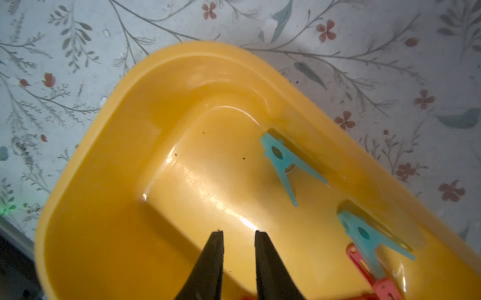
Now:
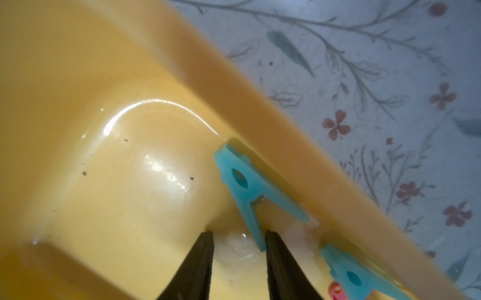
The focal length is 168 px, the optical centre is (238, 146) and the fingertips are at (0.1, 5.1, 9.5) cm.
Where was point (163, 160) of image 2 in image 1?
[226, 146]
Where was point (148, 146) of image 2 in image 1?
[217, 136]
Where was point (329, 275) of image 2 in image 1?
[344, 232]
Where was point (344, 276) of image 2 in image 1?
[356, 231]
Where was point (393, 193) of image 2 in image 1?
[394, 172]
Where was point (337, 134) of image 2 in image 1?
[345, 127]
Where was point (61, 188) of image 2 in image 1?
[161, 164]
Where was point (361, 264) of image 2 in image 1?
[370, 223]
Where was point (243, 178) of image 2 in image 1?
[279, 153]
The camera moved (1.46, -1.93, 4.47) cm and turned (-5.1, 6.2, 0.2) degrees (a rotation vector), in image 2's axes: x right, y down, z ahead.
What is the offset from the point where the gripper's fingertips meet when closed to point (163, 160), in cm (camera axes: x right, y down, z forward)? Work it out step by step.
In image 1: (226, 146)
Lens distortion: small
With the camera's turn undone = (226, 146) rotated by (5.1, -6.2, -0.2) degrees = (207, 131)
Shift in x = 207 - 163 = 44 px
Pixels from centre = 207 - 238 = -31 px
Depth = (focal length · move right - pixels from centre · move ahead) / shift = (168 · 1.46 - (-31) · 4.47) / 44 = (245.28 - (-138.57)) / 44 = 383.85 / 44 = 8.7 cm
Right of the camera = (x - centre x) · depth / focal length = (163 - 238) · 8.7 / 168 = -3.9 cm
Down from the camera = (y - centre y) · depth / focal length = (160 - 146) · 8.7 / 168 = 0.7 cm
Offset = (right, down, depth) - fingertips = (-3.9, 0.7, 8.7) - (0.1, 5.1, 9.5) = (-4.0, -4.4, -0.8) cm
Between the fingers? no
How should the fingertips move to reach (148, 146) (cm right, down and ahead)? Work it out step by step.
In image 1: (217, 136)
Lens distortion: small
With the camera's turn undone = (217, 136) rotated by (5.1, -6.2, -0.2) degrees = (198, 121)
Shift in x = 198 - 148 = 50 px
Pixels from centre = 198 - 238 = -40 px
Depth = (focal length · move right - pixels from centre · move ahead) / shift = (168 · 1.46 - (-40) · 4.47) / 50 = (245.28 - (-178.8)) / 50 = 424.08 / 50 = 8.5 cm
Right of the camera = (x - centre x) · depth / focal length = (148 - 238) · 8.5 / 168 = -4.6 cm
Down from the camera = (y - centre y) · depth / focal length = (146 - 146) · 8.5 / 168 = 0.0 cm
Offset = (right, down, depth) - fingertips = (-4.6, 0.0, 8.5) - (0.1, 5.1, 9.5) = (-4.7, -5.1, -1.0) cm
Between the fingers? no
